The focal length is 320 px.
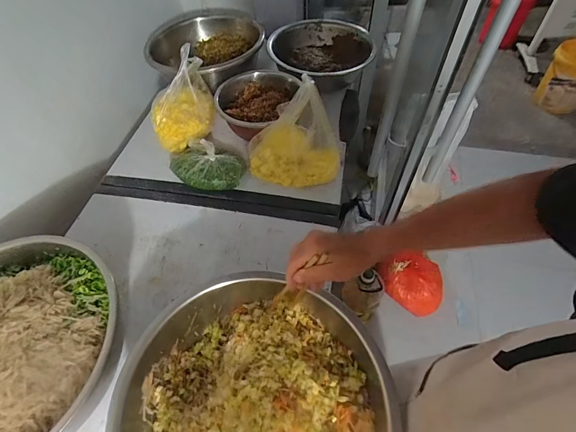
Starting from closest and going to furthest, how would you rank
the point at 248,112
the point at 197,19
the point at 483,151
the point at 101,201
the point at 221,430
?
the point at 221,430
the point at 101,201
the point at 248,112
the point at 197,19
the point at 483,151

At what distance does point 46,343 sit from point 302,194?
1.922 ft

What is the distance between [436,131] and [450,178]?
1.340m

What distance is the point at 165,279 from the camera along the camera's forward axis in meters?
0.679

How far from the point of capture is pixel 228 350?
537 mm

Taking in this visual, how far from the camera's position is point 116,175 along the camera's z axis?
0.873 meters

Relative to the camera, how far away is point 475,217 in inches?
17.12

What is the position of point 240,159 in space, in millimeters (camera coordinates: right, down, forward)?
(-126, -147, 838)

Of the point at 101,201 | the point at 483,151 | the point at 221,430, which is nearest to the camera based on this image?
the point at 221,430

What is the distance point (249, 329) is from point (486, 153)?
236.0 cm

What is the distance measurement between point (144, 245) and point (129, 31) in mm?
1392

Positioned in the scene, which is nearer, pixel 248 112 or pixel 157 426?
pixel 157 426

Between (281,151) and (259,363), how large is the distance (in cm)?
51.9

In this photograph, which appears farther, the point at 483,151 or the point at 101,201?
the point at 483,151

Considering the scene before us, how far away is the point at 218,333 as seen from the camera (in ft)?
1.874

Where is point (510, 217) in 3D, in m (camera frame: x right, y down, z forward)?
(0.278, 0.002, 0.422)

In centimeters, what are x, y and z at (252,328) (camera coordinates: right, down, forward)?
(-6.4, 19.6, 55.8)

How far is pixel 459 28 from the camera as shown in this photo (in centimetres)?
81.0

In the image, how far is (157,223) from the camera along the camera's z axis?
2.531 ft

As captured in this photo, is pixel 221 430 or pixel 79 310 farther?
pixel 79 310

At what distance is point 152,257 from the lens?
71.7cm

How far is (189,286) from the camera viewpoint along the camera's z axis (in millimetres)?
663

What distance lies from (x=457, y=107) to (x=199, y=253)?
2.944 feet
